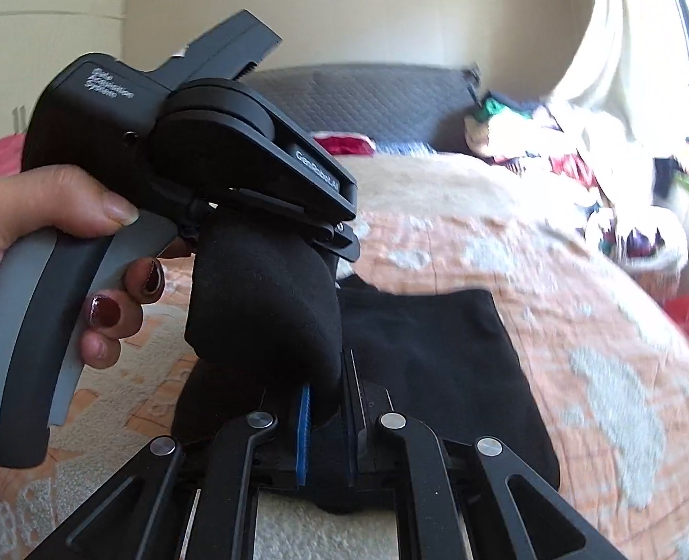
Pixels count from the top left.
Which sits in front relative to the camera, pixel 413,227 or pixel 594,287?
Comparing pixel 413,227 with pixel 594,287, the nearer to the camera is pixel 594,287.
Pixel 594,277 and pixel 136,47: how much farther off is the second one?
The difference in camera distance, pixel 136,47 minus pixel 594,277, is 141 cm.
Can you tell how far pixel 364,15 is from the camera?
Pixel 364,15 has a depth from the camera of 165 cm.
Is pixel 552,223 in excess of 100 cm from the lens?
No.
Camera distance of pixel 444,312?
Along the camera's viewing axis, pixel 444,312 is 28 cm out.
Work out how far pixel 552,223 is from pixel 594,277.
A straight line from pixel 552,223 to pixel 594,277 would be 25 cm long.
